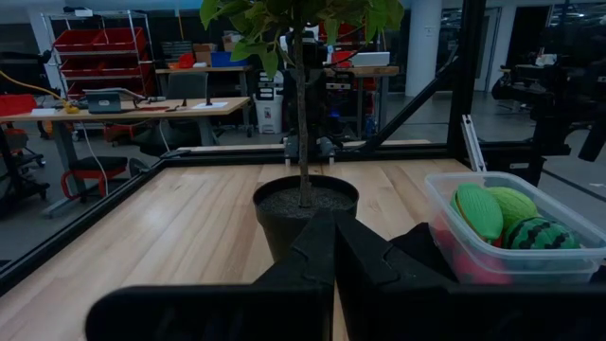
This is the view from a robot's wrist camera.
- Measured from the camera, is the spot at column 355, row 192 farther than the spot at column 371, row 179? Return a boolean.
= False
- Which lies at the greater depth: the spot at column 583, row 325 or the spot at column 436, row 27?
= spot at column 436, row 27
- What depth would a depth sensor at the camera report for the spot at column 433, row 163? (Unit: metres)
= 0.731
- What depth would a depth sensor at the camera report for the spot at column 173, row 198? (Unit: metres)
= 0.601
